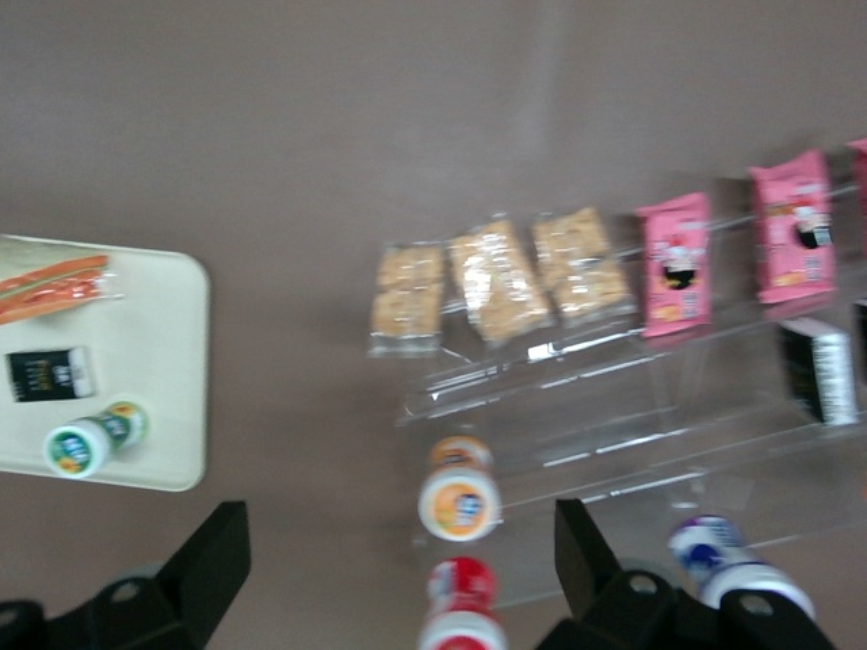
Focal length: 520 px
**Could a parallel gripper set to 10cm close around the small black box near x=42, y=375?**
Yes.

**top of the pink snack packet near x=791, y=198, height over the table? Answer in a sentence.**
The top of the pink snack packet near x=791, y=198 is 6.9cm above the table.

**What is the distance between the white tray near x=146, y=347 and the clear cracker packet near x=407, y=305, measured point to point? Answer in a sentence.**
Measured point to point, the white tray near x=146, y=347 and the clear cracker packet near x=407, y=305 are 29.8cm apart.

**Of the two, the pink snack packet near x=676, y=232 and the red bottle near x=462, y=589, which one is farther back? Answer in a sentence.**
Of the pink snack packet near x=676, y=232 and the red bottle near x=462, y=589, the one sitting further away is the pink snack packet.

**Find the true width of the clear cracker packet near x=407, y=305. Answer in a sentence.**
In reality, the clear cracker packet near x=407, y=305 is 6.4cm wide.

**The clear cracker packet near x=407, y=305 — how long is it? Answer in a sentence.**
The estimate for the length of the clear cracker packet near x=407, y=305 is 11.0cm.

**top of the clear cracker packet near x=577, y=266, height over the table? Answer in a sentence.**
Measured up from the table, the highest point of the clear cracker packet near x=577, y=266 is at 5.8cm.

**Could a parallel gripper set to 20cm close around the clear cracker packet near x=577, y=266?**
Yes.

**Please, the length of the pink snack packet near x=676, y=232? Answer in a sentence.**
Physically, the pink snack packet near x=676, y=232 is about 11.8cm in length.

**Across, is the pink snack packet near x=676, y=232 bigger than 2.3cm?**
Yes.

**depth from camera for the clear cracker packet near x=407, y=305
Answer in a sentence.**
The clear cracker packet near x=407, y=305 is at a depth of 49.3cm.

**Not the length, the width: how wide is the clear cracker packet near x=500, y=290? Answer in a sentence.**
To grasp the clear cracker packet near x=500, y=290, the gripper must open about 6.8cm.

